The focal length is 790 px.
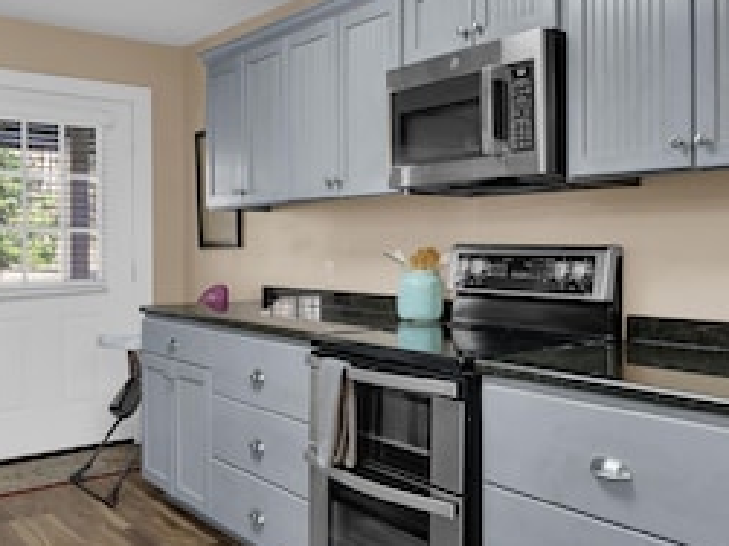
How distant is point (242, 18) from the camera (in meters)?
4.80

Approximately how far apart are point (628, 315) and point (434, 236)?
3.60ft

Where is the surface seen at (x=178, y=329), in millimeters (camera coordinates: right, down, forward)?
(-739, 246, 3723)

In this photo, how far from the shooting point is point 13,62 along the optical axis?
495cm

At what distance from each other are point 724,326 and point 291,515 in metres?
1.62

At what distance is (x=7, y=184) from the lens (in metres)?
4.95

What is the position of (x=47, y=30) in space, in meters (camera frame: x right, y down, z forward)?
(-1.68, -1.37, 5.06)

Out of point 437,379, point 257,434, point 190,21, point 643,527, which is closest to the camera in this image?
point 643,527

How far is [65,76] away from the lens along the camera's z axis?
16.7 ft

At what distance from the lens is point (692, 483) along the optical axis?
1408 mm

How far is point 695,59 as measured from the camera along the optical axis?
1.78m

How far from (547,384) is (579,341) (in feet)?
2.20

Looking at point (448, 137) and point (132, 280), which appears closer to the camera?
point (448, 137)

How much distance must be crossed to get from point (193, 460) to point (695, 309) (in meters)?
2.28

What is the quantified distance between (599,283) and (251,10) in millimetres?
2961

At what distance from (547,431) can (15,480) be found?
11.8 feet

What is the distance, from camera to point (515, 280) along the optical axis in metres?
2.68

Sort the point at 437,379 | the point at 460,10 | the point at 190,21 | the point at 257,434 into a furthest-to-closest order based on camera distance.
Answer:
the point at 190,21
the point at 257,434
the point at 460,10
the point at 437,379

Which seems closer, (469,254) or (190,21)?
(469,254)

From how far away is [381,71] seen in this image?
297 centimetres

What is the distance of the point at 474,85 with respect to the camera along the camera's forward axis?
7.90ft

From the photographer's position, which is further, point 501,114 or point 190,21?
point 190,21

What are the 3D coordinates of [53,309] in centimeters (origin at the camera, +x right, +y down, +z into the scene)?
(-166, 21, 509)
